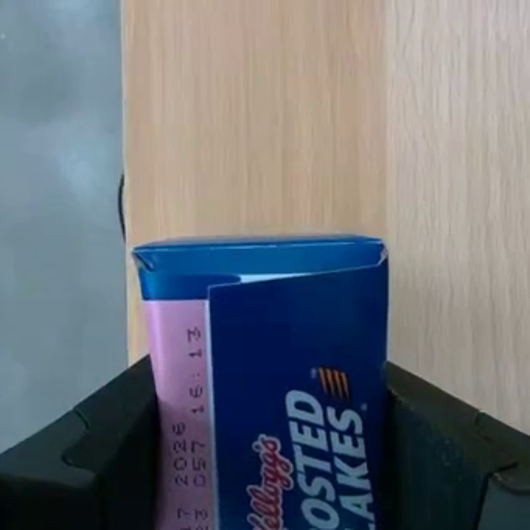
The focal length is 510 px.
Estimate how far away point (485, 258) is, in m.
0.175
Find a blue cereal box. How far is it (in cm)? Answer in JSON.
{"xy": [268, 305], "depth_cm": 7.2}
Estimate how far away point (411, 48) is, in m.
0.177
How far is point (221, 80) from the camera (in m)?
0.197
